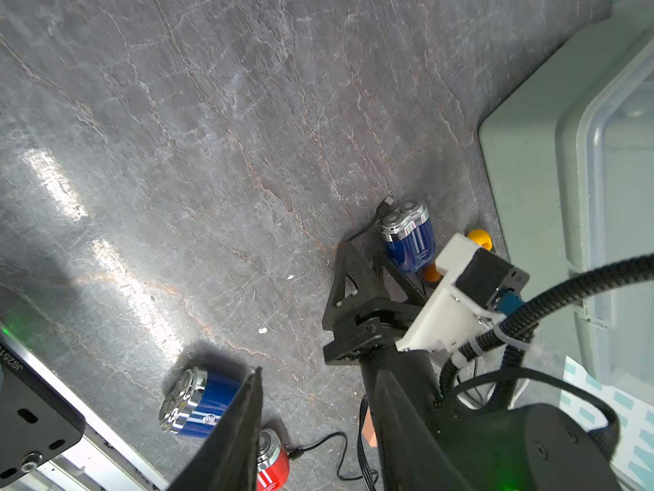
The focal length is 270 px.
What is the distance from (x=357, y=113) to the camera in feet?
0.831

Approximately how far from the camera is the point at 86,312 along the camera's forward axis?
20.7cm

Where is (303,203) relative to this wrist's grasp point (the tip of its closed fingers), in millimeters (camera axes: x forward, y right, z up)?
(160, -19, 86)

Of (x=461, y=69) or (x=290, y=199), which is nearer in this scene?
(x=290, y=199)

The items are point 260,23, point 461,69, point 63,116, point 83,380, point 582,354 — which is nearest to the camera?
point 63,116

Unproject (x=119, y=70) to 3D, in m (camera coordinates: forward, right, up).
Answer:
(0.173, -0.138, 0.108)

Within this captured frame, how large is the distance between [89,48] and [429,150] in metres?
0.295

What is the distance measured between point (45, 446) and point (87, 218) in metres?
0.184

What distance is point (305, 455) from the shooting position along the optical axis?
36.5cm

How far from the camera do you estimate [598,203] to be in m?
0.246

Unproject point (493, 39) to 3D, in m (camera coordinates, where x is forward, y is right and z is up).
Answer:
(0.294, 0.177, 0.205)

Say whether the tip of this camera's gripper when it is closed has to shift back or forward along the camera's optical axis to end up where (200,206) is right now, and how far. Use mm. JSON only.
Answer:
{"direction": "forward", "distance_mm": 123}

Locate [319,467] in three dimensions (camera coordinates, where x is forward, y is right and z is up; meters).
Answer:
(0.384, -0.012, -0.286)

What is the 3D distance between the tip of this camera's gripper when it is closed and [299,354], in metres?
0.224

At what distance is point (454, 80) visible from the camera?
0.288 m

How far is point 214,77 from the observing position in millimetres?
197

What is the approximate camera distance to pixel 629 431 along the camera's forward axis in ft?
2.137

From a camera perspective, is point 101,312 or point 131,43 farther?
point 101,312

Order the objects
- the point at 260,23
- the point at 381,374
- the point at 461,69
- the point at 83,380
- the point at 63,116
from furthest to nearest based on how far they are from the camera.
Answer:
the point at 461,69, the point at 83,380, the point at 260,23, the point at 63,116, the point at 381,374

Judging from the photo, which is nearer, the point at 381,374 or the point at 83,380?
the point at 381,374

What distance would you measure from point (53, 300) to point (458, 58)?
410mm

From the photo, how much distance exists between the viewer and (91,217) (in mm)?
190

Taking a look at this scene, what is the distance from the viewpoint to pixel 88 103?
0.171 metres

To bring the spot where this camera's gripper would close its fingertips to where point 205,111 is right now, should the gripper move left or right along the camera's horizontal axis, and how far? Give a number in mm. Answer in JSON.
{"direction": "left", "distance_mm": 88}

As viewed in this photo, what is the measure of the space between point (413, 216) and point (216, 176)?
18.7 cm

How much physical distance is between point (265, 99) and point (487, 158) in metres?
0.251

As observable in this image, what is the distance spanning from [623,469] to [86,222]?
3.801ft
